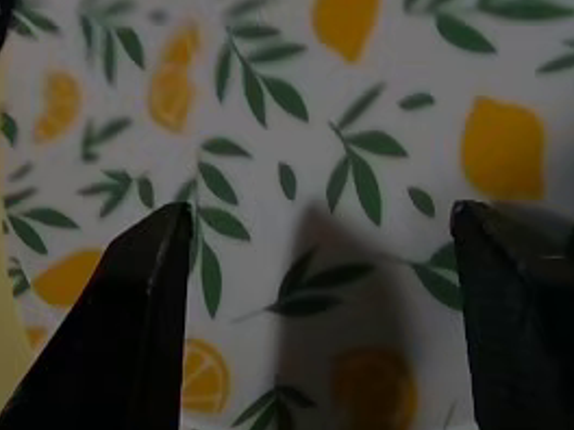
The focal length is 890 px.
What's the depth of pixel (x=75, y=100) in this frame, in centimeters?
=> 18.8 cm
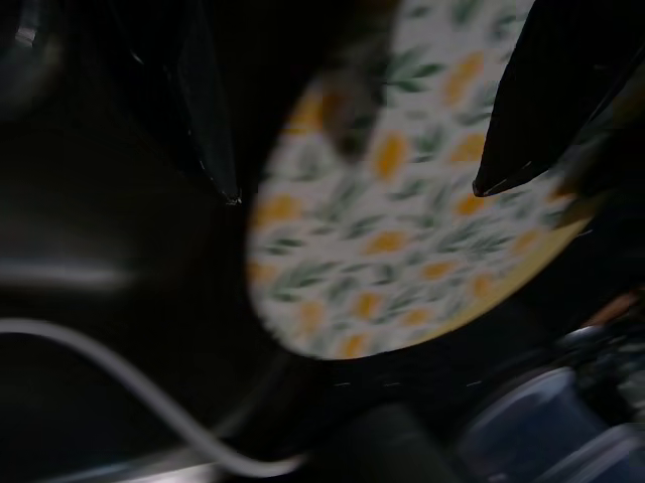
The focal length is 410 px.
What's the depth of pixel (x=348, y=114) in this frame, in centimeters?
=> 13.5 cm
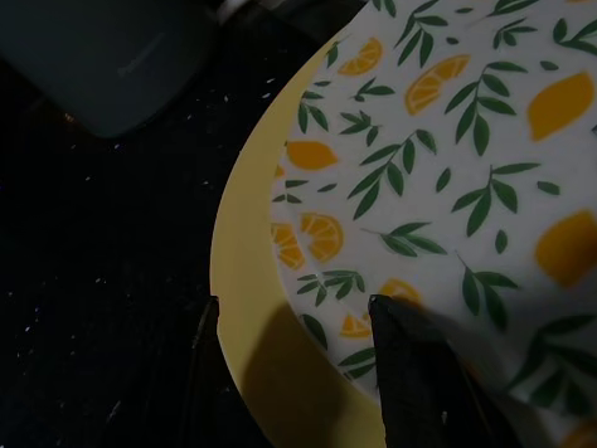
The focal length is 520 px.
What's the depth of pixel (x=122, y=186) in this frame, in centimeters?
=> 26.9 cm
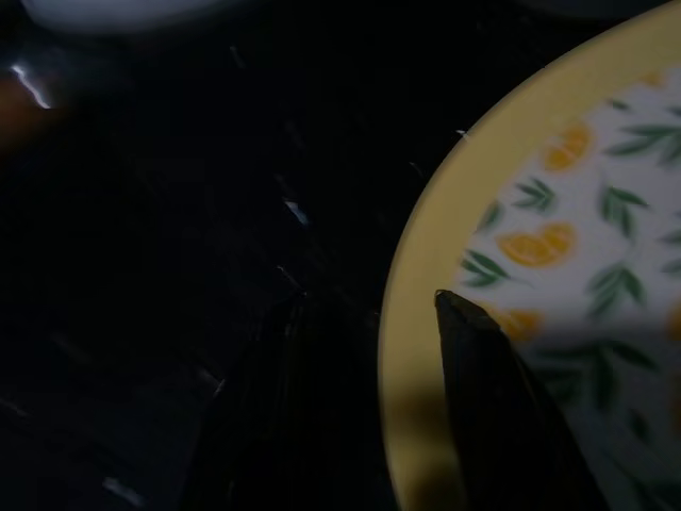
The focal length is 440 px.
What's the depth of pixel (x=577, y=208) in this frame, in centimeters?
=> 11.2 cm
